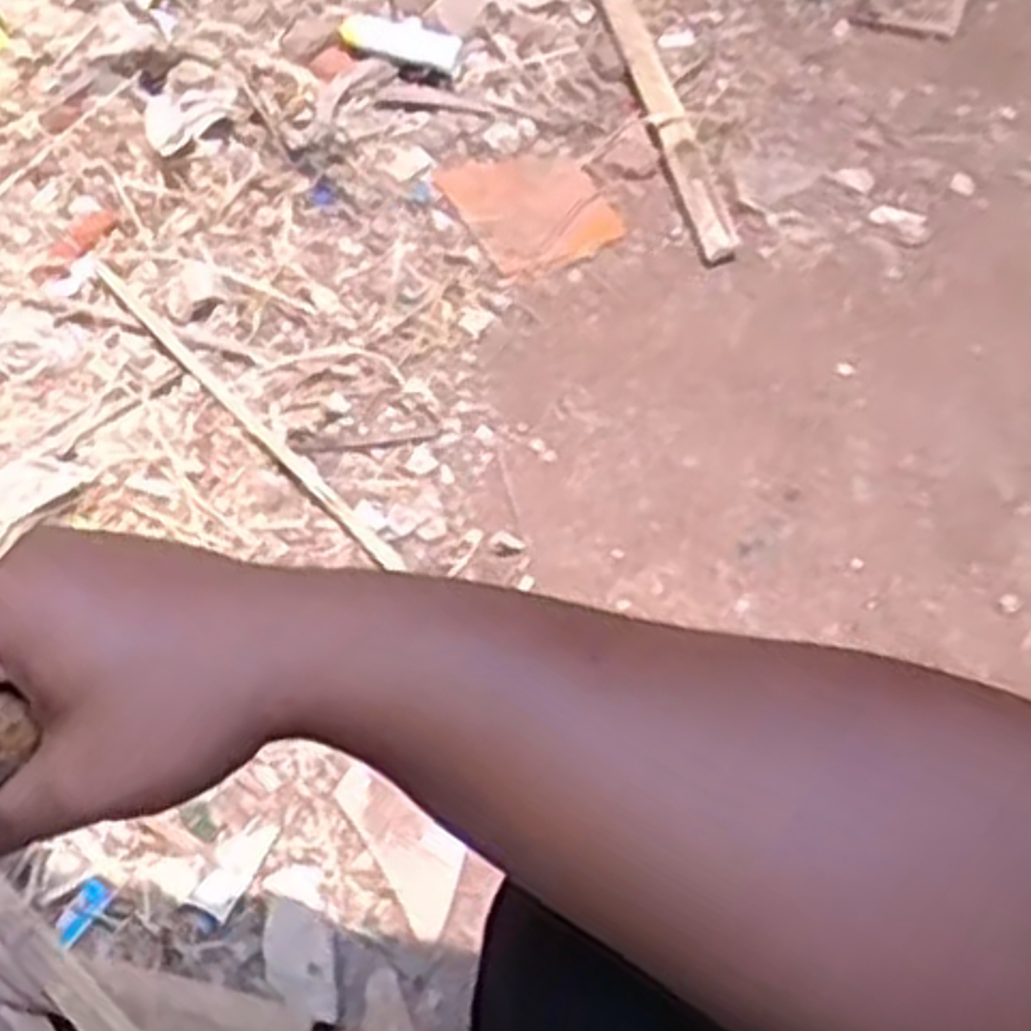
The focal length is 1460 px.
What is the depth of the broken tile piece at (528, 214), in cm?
130.8
